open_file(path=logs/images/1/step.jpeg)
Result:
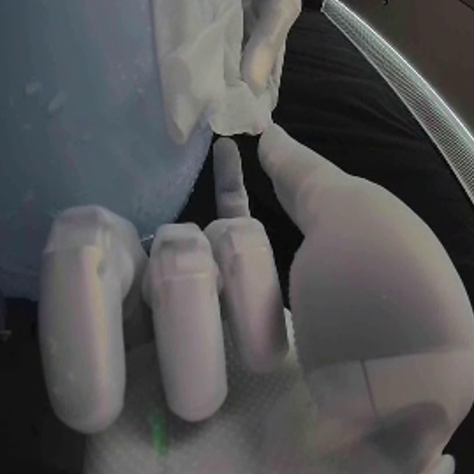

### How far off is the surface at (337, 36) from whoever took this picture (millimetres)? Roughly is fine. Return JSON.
{"result_mm": 1690}

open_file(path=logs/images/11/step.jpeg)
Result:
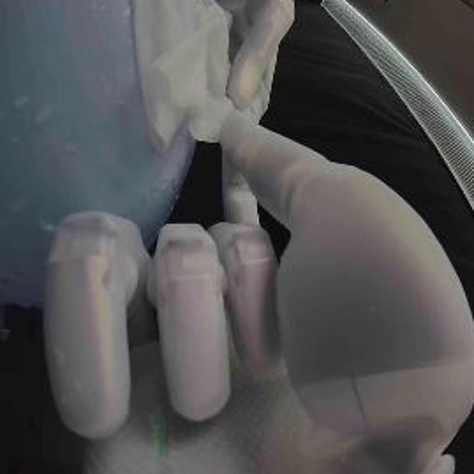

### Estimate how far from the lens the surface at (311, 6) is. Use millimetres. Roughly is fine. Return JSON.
{"result_mm": 1892}

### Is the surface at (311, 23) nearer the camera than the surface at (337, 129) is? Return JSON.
{"result": false}

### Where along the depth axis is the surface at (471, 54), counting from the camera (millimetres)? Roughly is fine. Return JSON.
{"result_mm": 742}

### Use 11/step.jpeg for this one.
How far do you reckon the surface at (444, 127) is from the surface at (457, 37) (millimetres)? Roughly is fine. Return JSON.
{"result_mm": 486}

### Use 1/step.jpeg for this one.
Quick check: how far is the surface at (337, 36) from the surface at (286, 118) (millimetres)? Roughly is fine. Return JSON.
{"result_mm": 1395}

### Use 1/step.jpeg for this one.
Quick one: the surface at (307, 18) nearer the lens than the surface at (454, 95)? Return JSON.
{"result": false}

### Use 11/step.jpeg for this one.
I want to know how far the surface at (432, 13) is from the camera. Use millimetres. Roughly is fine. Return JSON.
{"result_mm": 899}

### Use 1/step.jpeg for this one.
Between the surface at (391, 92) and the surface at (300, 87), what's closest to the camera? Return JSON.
{"result": "surface at (300, 87)"}

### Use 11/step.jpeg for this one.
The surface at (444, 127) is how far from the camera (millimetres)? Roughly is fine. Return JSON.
{"result_mm": 1046}

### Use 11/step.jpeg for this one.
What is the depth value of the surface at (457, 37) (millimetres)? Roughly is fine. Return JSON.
{"result_mm": 795}

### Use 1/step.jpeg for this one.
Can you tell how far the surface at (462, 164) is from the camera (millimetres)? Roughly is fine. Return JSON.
{"result_mm": 979}

